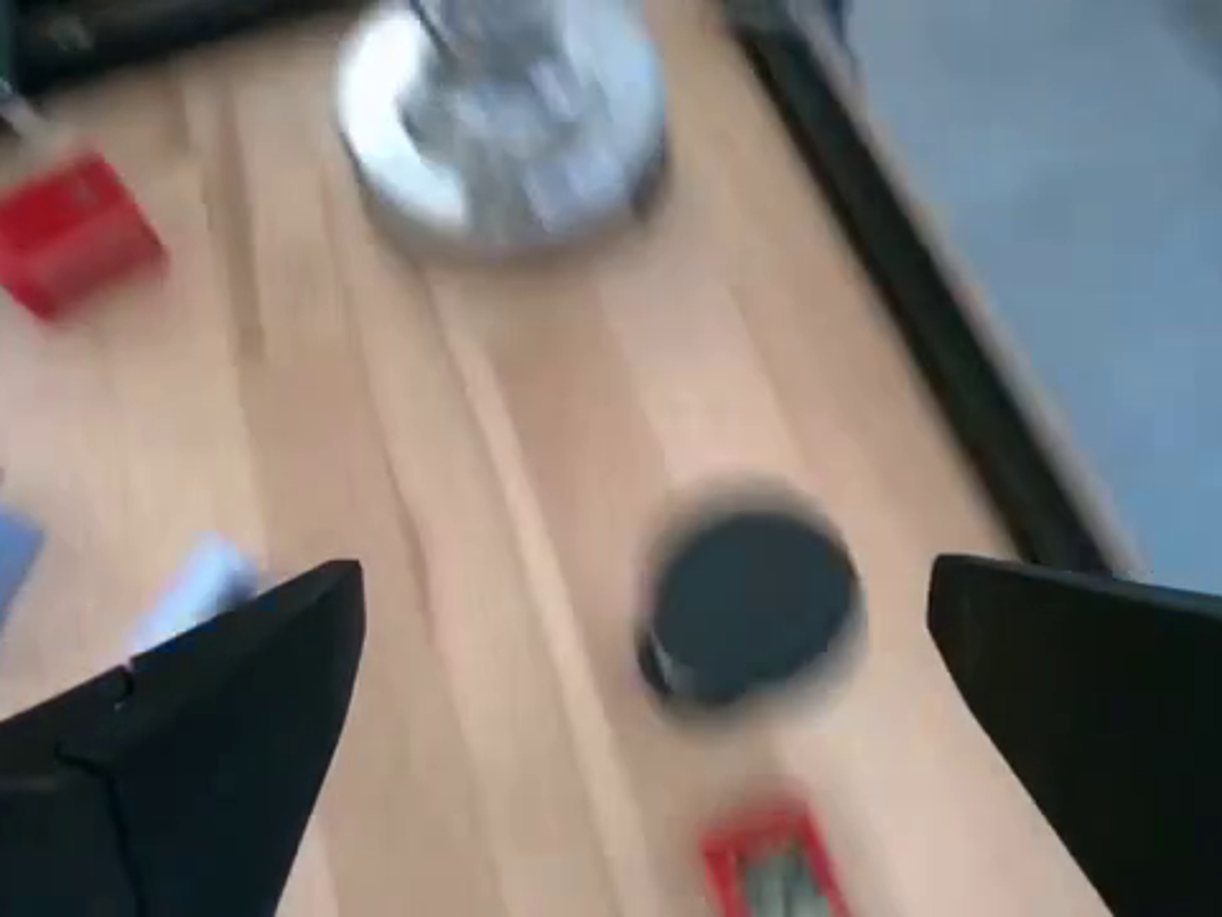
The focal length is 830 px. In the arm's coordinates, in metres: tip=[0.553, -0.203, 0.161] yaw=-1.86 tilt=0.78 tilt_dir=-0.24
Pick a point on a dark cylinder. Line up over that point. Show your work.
Dark cylinder: pixel (749, 607)
Spot straight below the gripper: (639, 728)
Offset right in the image ≈ 0.023 m
Offset up in the image ≈ 0.015 m
Image right, in the arm's axes = (cos(yaw), sin(yaw)) = (cos(-1.86), sin(-1.86)) = (-0.285, -0.958)
Image up, in the arm's axes = (-sin(yaw), cos(yaw)) = (0.958, -0.285)
Move = offset right × image right + offset up × image up = 0.023 × (-0.285, -0.958) + 0.015 × (0.958, -0.285) = (0.008, -0.026) m
Target = tip + move = (0.553, -0.203) + (0.008, -0.026) = (0.561, -0.229) m
Distance to move = √(0.008² + (-0.026)²) = 0.027 m
Already lined up (within 0.02 m)? 0.027 ≥ 0.02, so no
